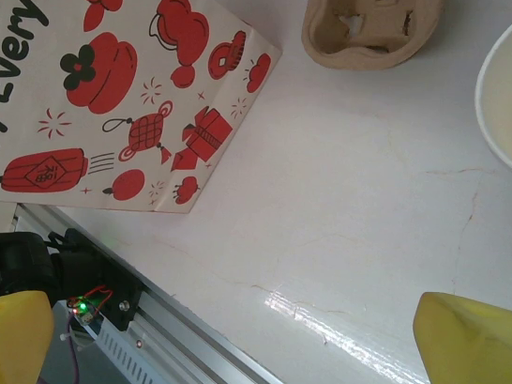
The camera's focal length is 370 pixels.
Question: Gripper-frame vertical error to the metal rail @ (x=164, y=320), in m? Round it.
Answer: down by 0.28 m

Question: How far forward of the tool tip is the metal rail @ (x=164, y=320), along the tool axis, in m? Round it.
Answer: roughly 0.25 m

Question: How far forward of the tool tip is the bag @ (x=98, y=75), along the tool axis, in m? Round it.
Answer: roughly 0.19 m

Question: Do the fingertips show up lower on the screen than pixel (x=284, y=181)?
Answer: yes

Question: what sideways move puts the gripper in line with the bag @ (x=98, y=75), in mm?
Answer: left by 94 mm

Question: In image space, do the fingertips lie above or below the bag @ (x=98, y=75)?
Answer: below

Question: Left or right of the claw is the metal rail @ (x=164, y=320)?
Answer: left

